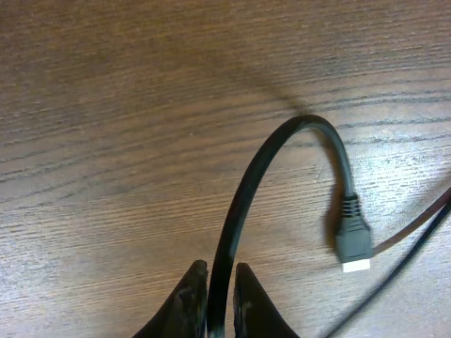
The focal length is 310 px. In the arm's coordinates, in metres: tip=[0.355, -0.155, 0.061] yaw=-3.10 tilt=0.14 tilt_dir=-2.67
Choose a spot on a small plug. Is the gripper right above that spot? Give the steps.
Small plug: at (354, 236)
Spot straight below the gripper: (223, 277)
Error right in the image ≈ 0.088 m
Error up in the image ≈ -0.041 m (measured in the arm's xy plane; from this camera angle, the point appears above the landing spot)
Image right, in the arm's axes = (cos(yaw), sin(yaw)) = (cos(-3.10), sin(-3.10)) = (-0.999, -0.042)
Image up, in the arm's axes = (-sin(yaw), cos(yaw)) = (0.042, -0.999)
Move = error right × image right + error up × image up = 0.088 × (-0.999, -0.042) + (-0.041) × (0.042, -0.999) = (-0.090, 0.037) m
Target = tip + move = (0.355, -0.155) + (-0.090, 0.037) = (0.265, -0.118) m
Distance to move = √((-0.090)² + 0.037²) = 0.097 m
Lined up (within 0.02 m)? 0.097 ≥ 0.02, so no
